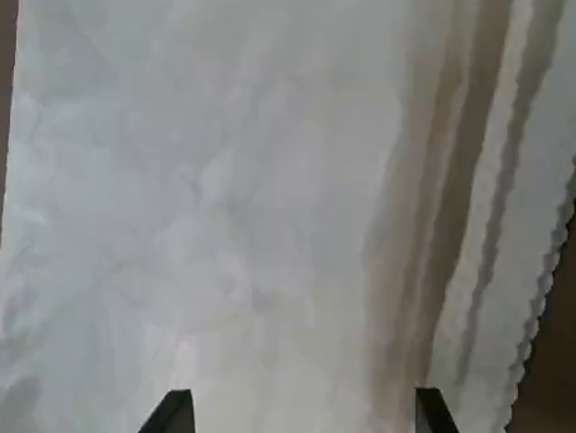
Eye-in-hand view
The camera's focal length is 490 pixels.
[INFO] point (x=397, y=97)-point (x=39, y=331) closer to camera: Point (x=397, y=97)
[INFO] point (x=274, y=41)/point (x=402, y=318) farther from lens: Point (x=274, y=41)
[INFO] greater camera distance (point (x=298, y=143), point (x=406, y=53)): Point (x=298, y=143)
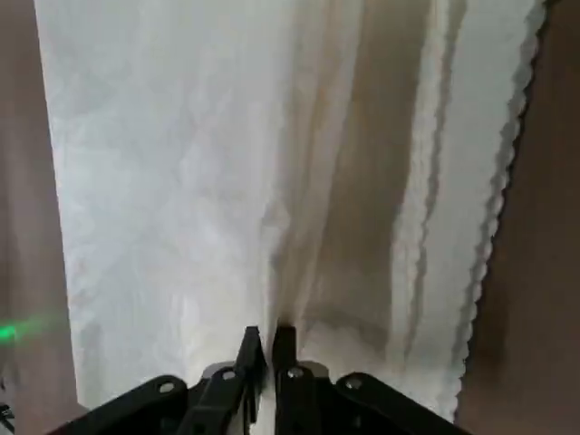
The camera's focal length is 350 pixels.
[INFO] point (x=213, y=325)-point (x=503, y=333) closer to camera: Point (x=503, y=333)
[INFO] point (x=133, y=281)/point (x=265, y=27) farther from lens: Point (x=133, y=281)
